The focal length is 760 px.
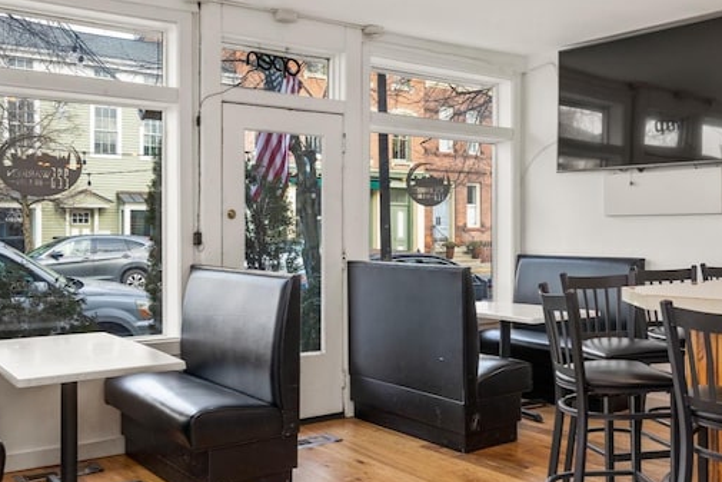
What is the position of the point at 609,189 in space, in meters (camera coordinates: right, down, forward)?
(1.84, -0.38, 5.64)

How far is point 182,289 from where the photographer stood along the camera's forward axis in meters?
4.55

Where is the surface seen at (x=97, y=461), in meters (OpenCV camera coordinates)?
(-1.45, 1.21, 4.17)

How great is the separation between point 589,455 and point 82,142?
330 cm

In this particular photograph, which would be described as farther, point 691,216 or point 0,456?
point 691,216

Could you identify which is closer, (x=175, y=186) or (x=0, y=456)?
(x=0, y=456)

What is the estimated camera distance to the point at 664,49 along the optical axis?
5.25 meters

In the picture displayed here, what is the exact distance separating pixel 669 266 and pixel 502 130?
66.6 inches

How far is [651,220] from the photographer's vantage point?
5.44 metres

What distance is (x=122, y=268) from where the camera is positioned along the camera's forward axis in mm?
4499

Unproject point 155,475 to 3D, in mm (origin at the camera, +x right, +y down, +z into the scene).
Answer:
(-1062, 1209, 3903)

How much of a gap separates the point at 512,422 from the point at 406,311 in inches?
35.8

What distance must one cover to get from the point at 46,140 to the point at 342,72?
1975 mm

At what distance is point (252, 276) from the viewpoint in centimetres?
391

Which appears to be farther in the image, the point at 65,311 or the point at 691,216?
the point at 691,216

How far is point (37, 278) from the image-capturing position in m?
4.22

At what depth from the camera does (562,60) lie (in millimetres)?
5901

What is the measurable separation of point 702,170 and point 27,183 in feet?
13.8

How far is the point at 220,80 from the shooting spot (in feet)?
15.3

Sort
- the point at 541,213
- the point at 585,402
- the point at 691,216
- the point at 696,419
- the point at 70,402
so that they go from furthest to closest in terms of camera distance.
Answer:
the point at 541,213 → the point at 691,216 → the point at 70,402 → the point at 585,402 → the point at 696,419

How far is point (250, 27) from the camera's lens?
189 inches

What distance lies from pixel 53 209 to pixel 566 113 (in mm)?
3775

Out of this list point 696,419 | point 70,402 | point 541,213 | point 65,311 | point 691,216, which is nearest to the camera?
point 696,419
